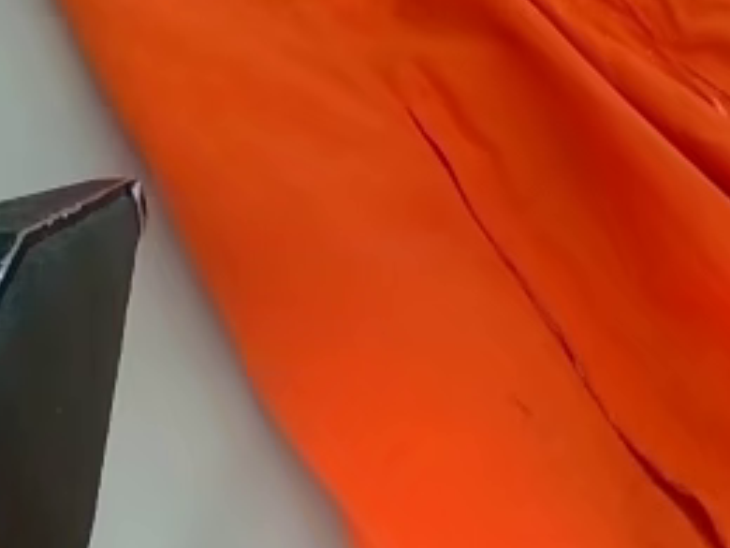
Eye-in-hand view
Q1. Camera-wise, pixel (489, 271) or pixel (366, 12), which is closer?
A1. pixel (489, 271)

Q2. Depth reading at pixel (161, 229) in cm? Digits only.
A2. 23.7

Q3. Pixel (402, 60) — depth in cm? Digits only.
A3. 26.5

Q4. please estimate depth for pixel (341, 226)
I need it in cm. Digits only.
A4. 22.9

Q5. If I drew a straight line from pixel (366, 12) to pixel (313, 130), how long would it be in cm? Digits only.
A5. 4.5

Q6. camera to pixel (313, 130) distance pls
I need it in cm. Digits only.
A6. 24.3

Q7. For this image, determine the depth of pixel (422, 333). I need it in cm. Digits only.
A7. 21.9

